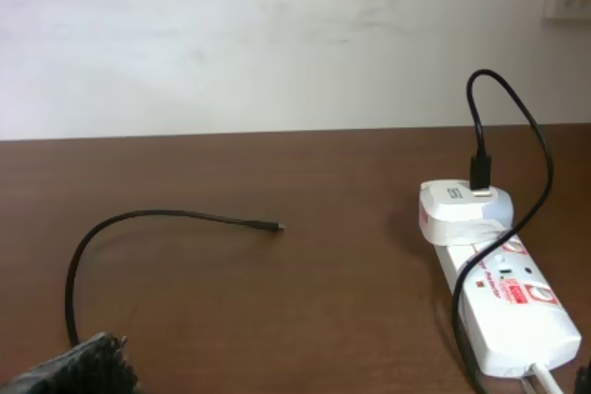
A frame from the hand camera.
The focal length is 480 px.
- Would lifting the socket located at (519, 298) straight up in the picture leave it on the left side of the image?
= no
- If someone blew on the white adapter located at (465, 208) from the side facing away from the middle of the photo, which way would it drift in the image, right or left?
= left
